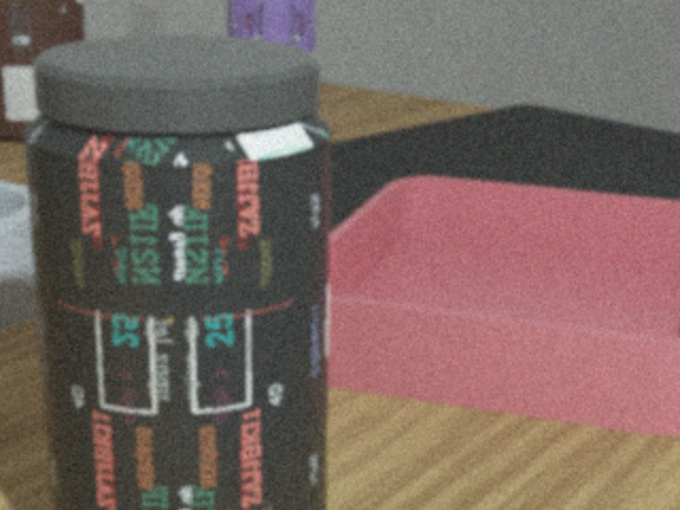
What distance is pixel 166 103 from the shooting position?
296mm

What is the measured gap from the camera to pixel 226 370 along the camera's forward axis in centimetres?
31.8

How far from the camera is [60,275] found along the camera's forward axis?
318 millimetres

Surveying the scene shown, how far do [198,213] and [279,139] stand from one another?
29 millimetres

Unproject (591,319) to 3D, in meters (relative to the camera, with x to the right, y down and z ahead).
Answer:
(0.117, 0.030, 0.556)

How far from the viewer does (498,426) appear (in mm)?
459

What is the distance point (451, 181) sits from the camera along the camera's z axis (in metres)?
0.655

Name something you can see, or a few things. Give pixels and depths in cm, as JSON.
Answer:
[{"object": "jar", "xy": [181, 315], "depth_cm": 31.0}]

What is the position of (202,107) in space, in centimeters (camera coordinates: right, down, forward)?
(-3.3, -3.6, 29.8)

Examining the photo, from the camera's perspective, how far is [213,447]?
323 millimetres

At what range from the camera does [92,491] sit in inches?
13.11

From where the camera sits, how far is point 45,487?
413 mm
